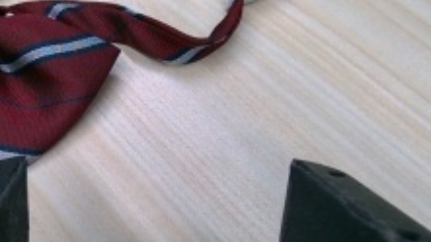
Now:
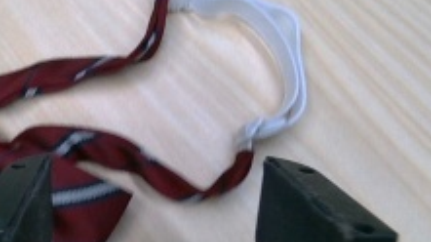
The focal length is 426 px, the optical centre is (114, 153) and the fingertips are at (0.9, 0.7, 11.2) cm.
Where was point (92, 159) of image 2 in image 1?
[78, 28]
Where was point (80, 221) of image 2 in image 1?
[67, 74]
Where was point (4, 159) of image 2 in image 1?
out of view
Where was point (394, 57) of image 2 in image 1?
out of view
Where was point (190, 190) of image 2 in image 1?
[182, 44]
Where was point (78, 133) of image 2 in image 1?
[62, 4]
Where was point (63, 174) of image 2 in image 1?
[46, 31]
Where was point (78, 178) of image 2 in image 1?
[63, 32]
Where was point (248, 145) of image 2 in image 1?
out of view
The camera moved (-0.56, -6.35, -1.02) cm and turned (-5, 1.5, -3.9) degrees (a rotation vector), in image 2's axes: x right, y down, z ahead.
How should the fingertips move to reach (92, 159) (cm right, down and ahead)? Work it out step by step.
Same point in image 1: (78, 28)
Lens distortion: small
Corrected for the turn = (78, 28) rotated by (5, -1.5, 3.9) degrees = (76, -17)
Parallax in y = -17 - 159 = -176 px
Pixels from centre = -17 - 153 = -170 px
Depth = (focal length * move down - pixels from centre * move ahead) / parallax = (426 * (-6.35) - (-170) * (-1.02)) / (-176) = (-2705.1 - 173.4) / (-176) = -2878.5 / (-176) = 16.4 cm
Right of the camera = (x - centre x) * depth / focal length = (92 - 114) * 16.4 / 426 = -0.8 cm
Down from the camera = (y - centre y) * depth / focal length = (159 - 153) * 16.4 / 426 = 0.2 cm
Offset = (right, down, depth) - fingertips = (-0.8, 0.2, 16.4) - (0.9, 0.7, 11.2) = (-1.7, -0.5, 5.2) cm
Is that point where the fingertips would close? no
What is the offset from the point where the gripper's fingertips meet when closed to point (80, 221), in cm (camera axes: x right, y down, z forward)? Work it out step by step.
Same point in image 1: (67, 74)
Lens distortion: small
Corrected for the turn = (67, 74) rotated by (5, -1.5, 3.9) degrees = (61, 31)
Parallax in y = 31 - 221 = -190 px
Pixels from centre = 31 - 153 = -122 px
Depth = (focal length * move down - pixels from centre * move ahead) / parallax = (426 * (-6.35) - (-122) * (-1.02)) / (-190) = (-2705.1 - 124.44) / (-190) = -2829.54 / (-190) = 14.9 cm
Right of the camera = (x - centre x) * depth / focal length = (80 - 114) * 14.9 / 426 = -1.2 cm
Down from the camera = (y - centre y) * depth / focal length = (221 - 153) * 14.9 / 426 = 2.4 cm
Offset = (right, down, depth) - fingertips = (-1.2, 2.4, 14.9) - (0.9, 0.7, 11.2) = (-2.1, 1.7, 3.7) cm
Is that point where the fingertips would close? no
